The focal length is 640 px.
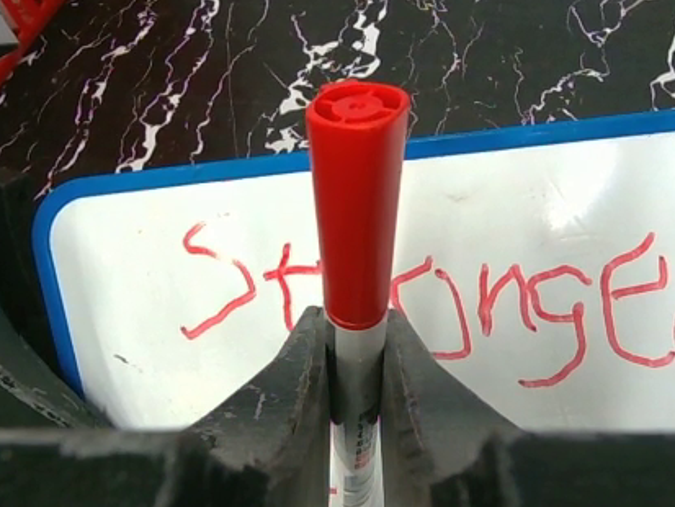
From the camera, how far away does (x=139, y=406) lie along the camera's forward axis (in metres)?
0.21

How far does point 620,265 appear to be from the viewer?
0.18 m

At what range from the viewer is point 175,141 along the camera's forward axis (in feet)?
1.40

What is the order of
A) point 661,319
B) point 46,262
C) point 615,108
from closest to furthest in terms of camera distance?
point 661,319, point 46,262, point 615,108

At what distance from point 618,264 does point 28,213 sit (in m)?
0.19

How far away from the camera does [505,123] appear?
376 mm

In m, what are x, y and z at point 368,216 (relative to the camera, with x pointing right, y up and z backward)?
(0.004, 0.005, -0.083)

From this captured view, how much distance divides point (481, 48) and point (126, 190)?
28.8cm

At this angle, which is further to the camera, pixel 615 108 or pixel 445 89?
pixel 445 89

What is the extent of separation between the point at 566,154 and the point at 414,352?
0.09 metres

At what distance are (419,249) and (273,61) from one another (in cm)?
29.6

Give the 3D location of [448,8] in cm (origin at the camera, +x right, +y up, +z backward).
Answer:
(7.7, 16.8, -43.5)

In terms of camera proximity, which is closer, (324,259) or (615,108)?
(324,259)

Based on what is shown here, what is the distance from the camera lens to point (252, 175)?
190 mm

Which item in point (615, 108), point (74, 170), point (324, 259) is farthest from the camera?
point (74, 170)

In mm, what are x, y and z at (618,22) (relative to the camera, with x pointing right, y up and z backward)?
(179, 147, -395)

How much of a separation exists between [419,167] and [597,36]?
0.27 m

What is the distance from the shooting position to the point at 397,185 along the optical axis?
0.272 ft

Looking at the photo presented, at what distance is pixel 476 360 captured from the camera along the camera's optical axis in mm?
193

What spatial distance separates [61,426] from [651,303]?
0.18 metres

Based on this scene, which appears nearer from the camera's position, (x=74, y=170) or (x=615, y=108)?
(x=615, y=108)

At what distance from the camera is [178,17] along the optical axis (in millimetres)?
494

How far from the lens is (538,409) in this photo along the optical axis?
0.19m
